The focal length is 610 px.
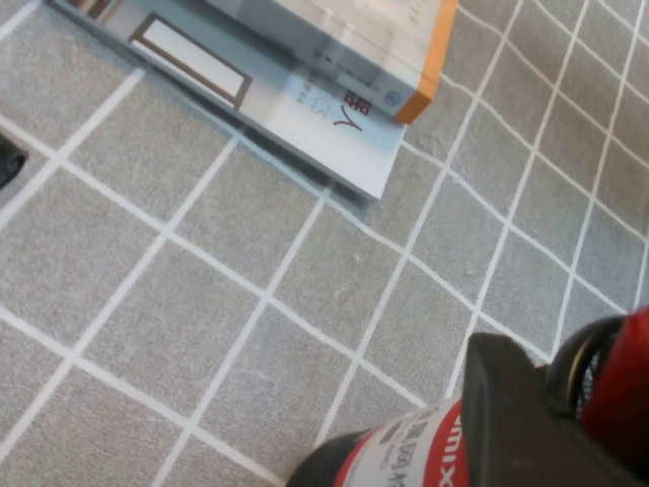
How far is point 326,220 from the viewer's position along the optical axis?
0.733ft

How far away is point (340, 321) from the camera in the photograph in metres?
0.212

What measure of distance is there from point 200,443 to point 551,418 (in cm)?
12.1

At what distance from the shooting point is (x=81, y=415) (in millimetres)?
166

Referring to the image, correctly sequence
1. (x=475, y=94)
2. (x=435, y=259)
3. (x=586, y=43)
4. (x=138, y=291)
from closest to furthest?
(x=138, y=291), (x=435, y=259), (x=475, y=94), (x=586, y=43)

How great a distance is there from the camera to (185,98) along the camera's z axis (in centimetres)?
21.6

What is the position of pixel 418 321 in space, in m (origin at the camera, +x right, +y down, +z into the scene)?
(0.037, 0.026, 0.226)

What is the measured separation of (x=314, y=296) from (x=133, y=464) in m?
0.077

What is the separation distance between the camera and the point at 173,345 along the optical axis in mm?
184

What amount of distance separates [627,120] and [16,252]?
0.304 meters

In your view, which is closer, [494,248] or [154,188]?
[154,188]

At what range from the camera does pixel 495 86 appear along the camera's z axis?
29.3cm

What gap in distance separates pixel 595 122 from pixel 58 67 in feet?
0.840

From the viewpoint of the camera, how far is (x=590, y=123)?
31.7 centimetres

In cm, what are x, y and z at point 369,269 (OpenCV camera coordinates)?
(1.9, 0.7, 22.5)

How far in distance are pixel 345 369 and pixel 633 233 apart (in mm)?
178

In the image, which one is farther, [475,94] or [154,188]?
[475,94]

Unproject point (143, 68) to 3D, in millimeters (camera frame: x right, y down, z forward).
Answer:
(-60, -63, 212)

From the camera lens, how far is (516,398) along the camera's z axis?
8.5 cm

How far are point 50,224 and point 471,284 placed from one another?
154 mm

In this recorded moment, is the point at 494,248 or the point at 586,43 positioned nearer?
the point at 494,248

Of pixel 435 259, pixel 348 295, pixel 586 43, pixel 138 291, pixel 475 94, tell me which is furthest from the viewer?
pixel 586 43

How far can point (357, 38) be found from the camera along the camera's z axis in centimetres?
23.2
